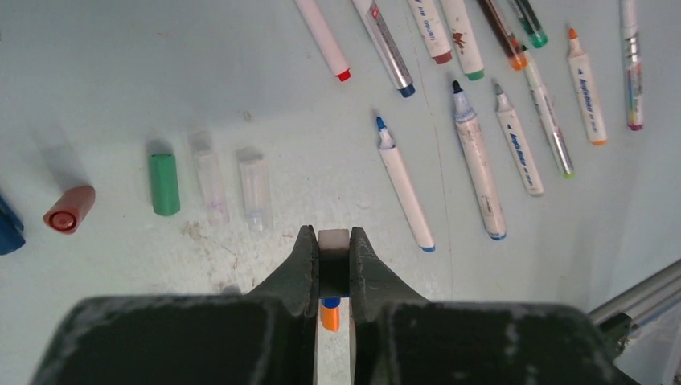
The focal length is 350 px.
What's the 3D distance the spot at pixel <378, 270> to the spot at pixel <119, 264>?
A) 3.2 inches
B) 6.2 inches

B

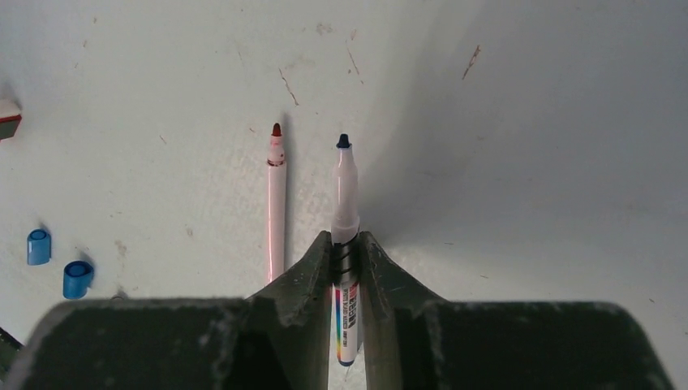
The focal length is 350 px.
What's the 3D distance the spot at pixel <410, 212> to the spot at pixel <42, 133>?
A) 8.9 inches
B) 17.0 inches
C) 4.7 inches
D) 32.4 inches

A

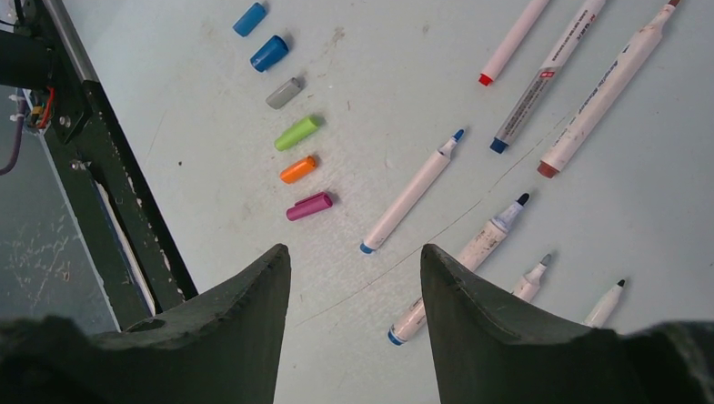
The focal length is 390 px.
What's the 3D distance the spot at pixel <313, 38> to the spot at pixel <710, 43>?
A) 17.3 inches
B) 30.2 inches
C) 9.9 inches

C

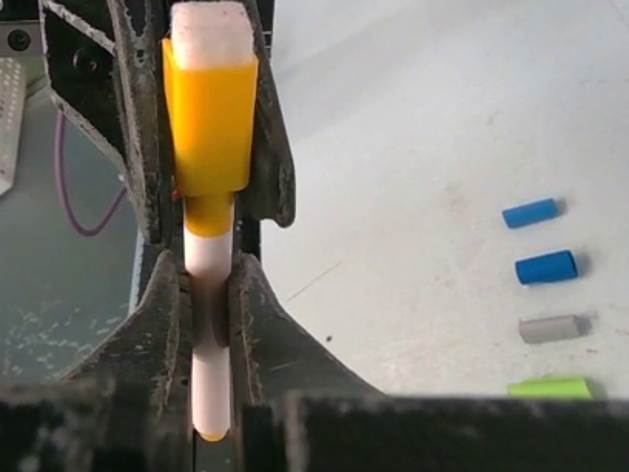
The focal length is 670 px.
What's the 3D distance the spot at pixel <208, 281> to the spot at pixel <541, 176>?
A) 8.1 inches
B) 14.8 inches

B

